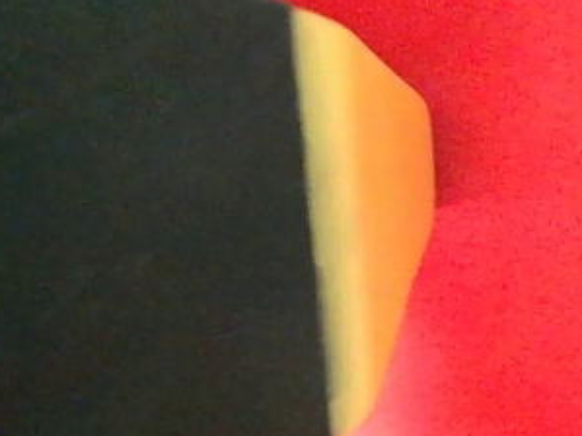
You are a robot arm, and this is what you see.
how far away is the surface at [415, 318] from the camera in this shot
approximately 10.0 cm
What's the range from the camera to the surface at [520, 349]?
approximately 9.3 cm
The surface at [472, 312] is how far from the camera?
approximately 9.6 cm
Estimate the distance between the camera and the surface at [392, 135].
approximately 7.3 cm
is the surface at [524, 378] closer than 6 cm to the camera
nope
